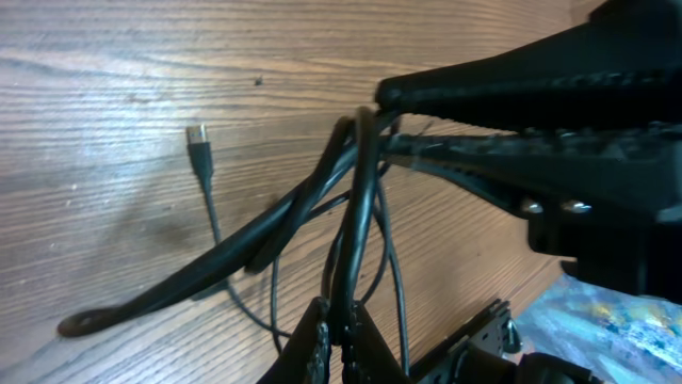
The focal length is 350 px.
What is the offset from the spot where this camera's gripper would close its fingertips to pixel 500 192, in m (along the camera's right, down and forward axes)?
(0.058, -0.034, 0.029)

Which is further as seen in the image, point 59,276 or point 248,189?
point 248,189

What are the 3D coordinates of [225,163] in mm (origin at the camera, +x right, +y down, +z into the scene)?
(-94, -23, 280)

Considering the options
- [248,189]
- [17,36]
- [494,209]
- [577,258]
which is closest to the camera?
[577,258]

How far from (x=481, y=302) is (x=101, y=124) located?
52.3cm

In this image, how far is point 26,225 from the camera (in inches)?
8.10

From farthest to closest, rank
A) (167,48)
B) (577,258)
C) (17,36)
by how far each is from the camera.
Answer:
(167,48) > (17,36) > (577,258)

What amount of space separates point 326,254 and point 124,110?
209 millimetres

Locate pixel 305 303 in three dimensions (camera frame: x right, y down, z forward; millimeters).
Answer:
(-35, 106, 331)

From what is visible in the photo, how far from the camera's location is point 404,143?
0.105 meters

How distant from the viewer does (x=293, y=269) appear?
0.321 metres

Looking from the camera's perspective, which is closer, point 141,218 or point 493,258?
point 141,218

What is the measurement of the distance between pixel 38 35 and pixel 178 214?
137 millimetres

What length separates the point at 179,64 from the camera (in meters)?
0.257

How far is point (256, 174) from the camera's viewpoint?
0.974 ft

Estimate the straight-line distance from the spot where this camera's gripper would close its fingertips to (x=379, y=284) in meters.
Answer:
0.308

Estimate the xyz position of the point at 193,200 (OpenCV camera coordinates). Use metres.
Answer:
(-0.114, 0.006, 0.265)

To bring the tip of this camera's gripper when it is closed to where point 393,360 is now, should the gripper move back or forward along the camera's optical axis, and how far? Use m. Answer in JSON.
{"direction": "back", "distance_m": 0.033}

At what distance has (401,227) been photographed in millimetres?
412

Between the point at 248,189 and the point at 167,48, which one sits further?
the point at 248,189

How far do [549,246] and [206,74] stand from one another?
0.844 feet

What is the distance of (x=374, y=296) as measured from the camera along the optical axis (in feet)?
1.273

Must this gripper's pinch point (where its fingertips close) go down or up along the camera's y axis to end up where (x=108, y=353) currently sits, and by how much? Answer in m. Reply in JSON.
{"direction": "down", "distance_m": 0.075}

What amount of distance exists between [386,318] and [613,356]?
76.8 cm

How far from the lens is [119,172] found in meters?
0.235

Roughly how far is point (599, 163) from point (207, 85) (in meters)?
0.262

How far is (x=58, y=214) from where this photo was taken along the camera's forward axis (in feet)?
0.704
